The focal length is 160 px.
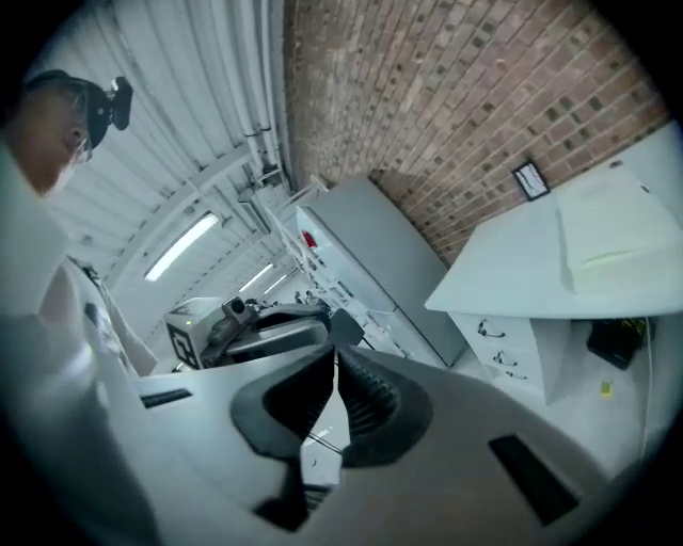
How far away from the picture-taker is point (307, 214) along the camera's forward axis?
0.921m

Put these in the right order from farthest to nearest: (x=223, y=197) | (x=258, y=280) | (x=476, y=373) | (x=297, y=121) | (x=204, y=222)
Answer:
(x=258, y=280) > (x=223, y=197) > (x=204, y=222) > (x=297, y=121) > (x=476, y=373)

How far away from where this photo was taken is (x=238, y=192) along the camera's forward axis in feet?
6.748

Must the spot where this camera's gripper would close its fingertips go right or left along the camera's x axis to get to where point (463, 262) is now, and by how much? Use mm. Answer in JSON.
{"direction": "right", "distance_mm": 539}

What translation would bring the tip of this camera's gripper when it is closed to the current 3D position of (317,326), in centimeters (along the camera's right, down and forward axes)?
(-1.3, 0.0, 3.6)

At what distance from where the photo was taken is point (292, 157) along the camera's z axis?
1730 mm

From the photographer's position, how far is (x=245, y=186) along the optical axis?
2.061 meters

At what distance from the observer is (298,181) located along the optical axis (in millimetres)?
2123

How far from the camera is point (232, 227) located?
2.603 metres

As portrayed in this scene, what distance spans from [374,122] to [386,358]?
3.765 feet

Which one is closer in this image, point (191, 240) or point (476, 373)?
point (476, 373)

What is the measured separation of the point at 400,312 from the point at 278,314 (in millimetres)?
886

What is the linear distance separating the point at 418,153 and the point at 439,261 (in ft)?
2.379

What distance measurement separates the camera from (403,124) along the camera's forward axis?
0.645 m

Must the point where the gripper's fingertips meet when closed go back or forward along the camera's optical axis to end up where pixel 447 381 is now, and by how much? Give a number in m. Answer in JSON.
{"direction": "back", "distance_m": 0.050}

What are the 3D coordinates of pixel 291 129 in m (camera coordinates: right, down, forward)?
(-0.481, -1.430, 1.319)

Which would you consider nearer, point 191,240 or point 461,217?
point 461,217

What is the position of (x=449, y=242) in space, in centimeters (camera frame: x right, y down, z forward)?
(75.4, -18.0, 96.8)

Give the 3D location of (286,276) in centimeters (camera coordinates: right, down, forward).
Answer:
(-168.4, 25.0, 505.9)

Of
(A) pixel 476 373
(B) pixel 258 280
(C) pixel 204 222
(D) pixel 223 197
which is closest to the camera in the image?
(A) pixel 476 373

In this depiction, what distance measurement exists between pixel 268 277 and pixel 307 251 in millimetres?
4019

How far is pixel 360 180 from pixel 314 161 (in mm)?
776

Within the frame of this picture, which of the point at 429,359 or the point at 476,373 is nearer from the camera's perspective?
the point at 476,373

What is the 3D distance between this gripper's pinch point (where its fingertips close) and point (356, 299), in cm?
127.3

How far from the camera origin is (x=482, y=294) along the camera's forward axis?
1.229 feet

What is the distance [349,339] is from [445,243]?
1.115m

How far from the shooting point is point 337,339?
1354mm
